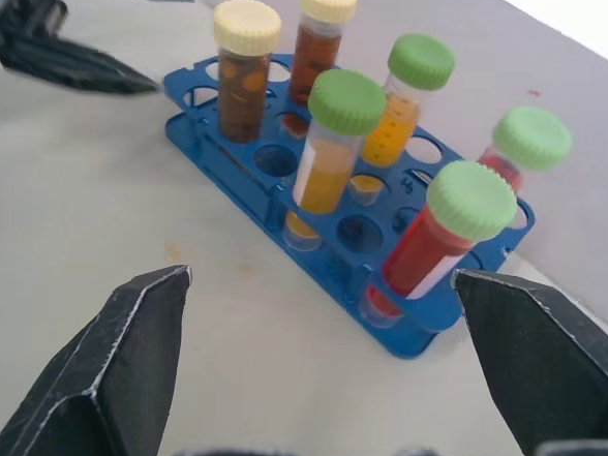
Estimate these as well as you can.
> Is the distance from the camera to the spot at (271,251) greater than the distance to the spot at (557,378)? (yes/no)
Yes
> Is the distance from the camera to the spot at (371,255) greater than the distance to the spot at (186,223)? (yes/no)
No
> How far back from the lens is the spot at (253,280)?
The spot at (253,280) sits about 25.5 centimeters away.
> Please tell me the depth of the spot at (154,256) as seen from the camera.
Maybe 24.9 centimeters.
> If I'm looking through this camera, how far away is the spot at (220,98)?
It's roughly 24.0 centimeters from the lens.
